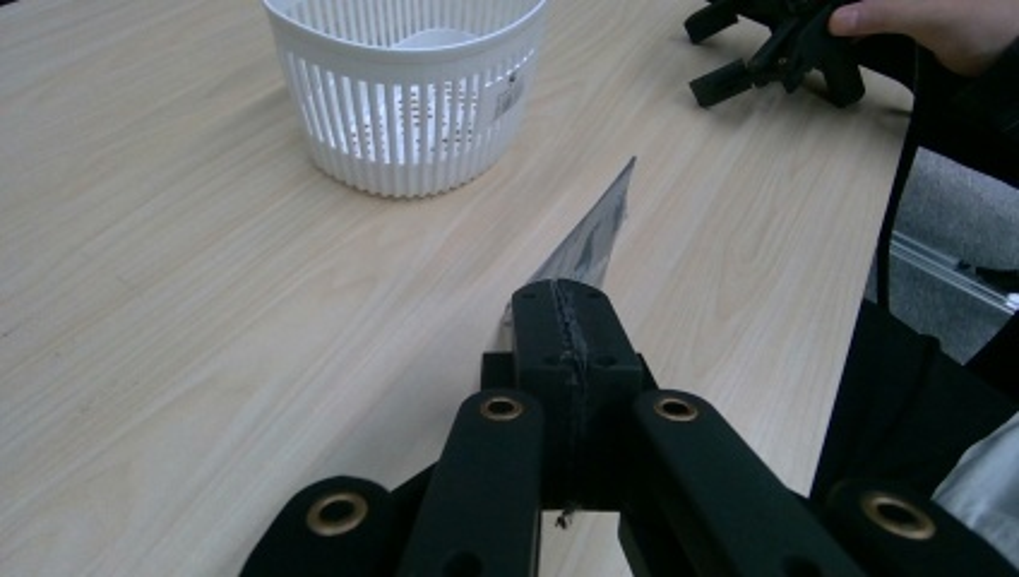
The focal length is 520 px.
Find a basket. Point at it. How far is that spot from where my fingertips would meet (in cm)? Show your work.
Where the fingertips would meet: at (554, 323), depth ≈ 11.4 cm
Basket: at (409, 70), depth ≈ 23.5 cm
Forward = object depth - fingertip depth = 23.5 - 11.4 = 12.1 cm
Right of the fingertips ≈ -5.5 cm
Down from the fingertips ≈ -10.6 cm
Straight-line distance = √(forward² + right² + down²) = √(12.1² + (-5.5)² + (-10.6)²) = 17.0 cm
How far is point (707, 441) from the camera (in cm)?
6.7
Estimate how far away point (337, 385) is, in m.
0.243
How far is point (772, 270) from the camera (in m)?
0.320
